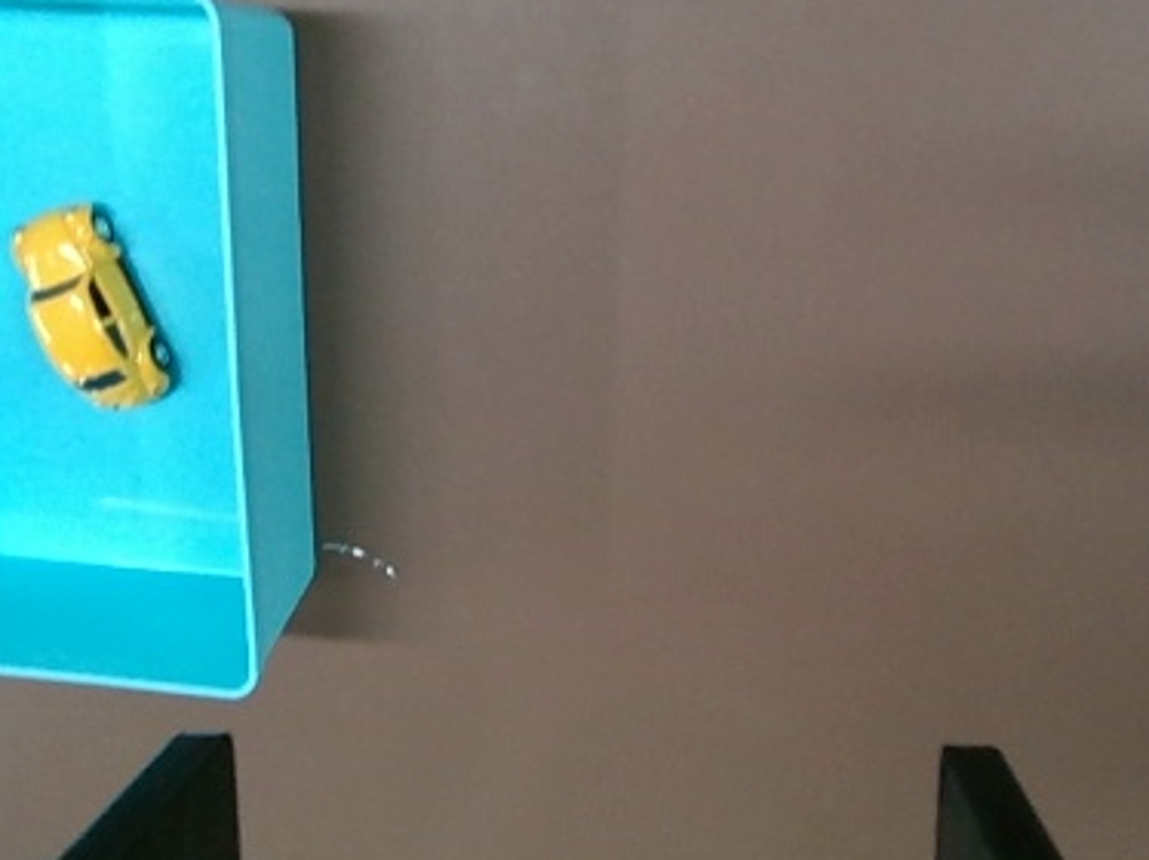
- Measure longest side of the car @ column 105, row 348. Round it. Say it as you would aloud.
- Four inches
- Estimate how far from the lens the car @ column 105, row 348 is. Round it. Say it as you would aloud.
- Twenty-three inches
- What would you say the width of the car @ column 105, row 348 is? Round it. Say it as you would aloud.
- Two inches
